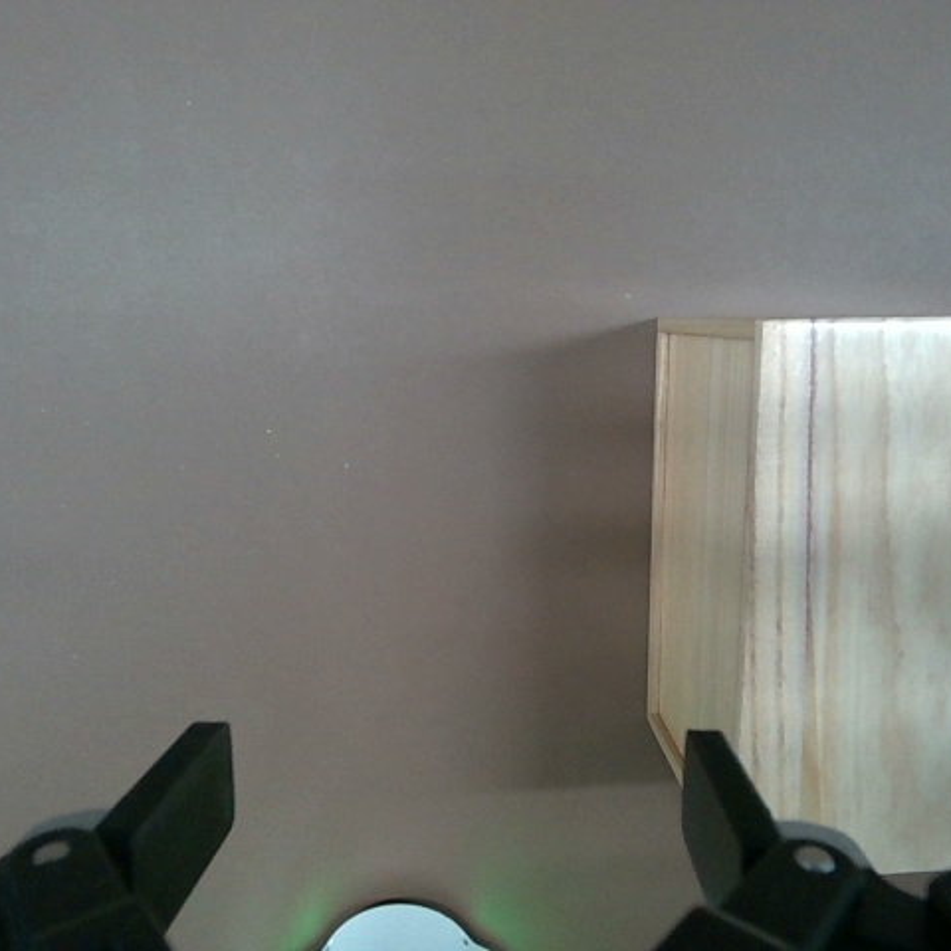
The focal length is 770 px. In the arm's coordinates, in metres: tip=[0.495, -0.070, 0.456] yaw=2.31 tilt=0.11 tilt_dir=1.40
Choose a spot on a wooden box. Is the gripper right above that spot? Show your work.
Wooden box: pixel (938, 593)
Going straight down, the gripper lands at: (457, 464)
Offset right in the image ≈ 0.274 m
Offset up in the image ≈ -0.052 m
Image right, in the arm's axes = (cos(yaw), sin(yaw)) = (cos(2.31), sin(2.31)) = (-0.674, 0.739)
Image up, in the arm's axes = (-sin(yaw), cos(yaw)) = (-0.739, -0.674)
Move = offset right × image right + offset up × image up = 0.274 × (-0.674, 0.739) + (-0.052) × (-0.739, -0.674) = (-0.146, 0.238) m
New position = tip + move = (0.495, -0.070) + (-0.146, 0.238) = (0.349, 0.168) m
Distance to move = √((-0.146)² + 0.238²) = 0.279 m
Lined up (within 0.02 m)? 0.279 ≥ 0.02, so no
